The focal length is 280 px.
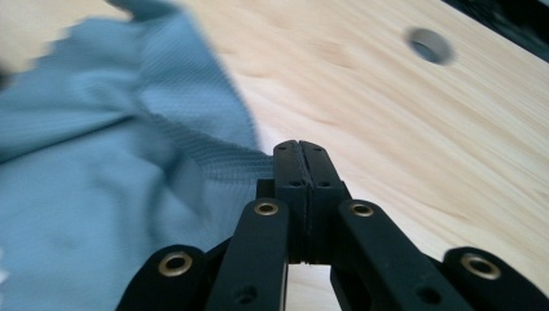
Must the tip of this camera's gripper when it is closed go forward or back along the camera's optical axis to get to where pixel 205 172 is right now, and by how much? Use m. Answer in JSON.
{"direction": "forward", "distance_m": 0.058}

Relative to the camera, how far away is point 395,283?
1.93 inches

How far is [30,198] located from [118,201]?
1.57 inches

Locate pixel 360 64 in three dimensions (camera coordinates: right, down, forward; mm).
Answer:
(76, -80, 243)

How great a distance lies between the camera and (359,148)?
0.203 meters

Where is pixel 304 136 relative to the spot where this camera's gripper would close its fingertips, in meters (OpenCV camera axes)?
(0.013, -0.022, 0.086)

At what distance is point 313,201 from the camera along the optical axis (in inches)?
3.25

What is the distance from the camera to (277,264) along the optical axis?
0.178 feet

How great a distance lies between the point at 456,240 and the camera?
185 millimetres

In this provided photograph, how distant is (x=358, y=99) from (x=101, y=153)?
0.184 m

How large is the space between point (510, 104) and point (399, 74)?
0.365 ft

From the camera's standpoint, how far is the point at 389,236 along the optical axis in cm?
6.2

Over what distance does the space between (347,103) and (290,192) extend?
0.513ft

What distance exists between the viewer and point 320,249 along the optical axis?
8.3cm

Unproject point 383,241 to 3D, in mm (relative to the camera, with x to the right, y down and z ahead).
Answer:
(24, 19, 61)

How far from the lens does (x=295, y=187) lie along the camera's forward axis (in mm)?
83

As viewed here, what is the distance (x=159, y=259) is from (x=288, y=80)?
0.598ft

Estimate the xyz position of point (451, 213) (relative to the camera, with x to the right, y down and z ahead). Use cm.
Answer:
(12.3, 3.9, 19.4)

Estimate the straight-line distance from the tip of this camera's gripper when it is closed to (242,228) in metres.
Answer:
0.050

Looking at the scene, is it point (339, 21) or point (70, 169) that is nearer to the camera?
point (70, 169)

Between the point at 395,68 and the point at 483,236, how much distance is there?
0.150 metres

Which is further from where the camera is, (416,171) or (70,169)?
(416,171)

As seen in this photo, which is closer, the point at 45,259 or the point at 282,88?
the point at 45,259

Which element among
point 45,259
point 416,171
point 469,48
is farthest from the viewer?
point 469,48

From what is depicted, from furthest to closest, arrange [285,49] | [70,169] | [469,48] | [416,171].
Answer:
[469,48], [285,49], [416,171], [70,169]

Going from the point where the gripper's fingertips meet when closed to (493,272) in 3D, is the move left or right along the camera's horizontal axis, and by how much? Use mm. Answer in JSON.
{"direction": "right", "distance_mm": 35}

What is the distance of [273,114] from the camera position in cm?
20.3
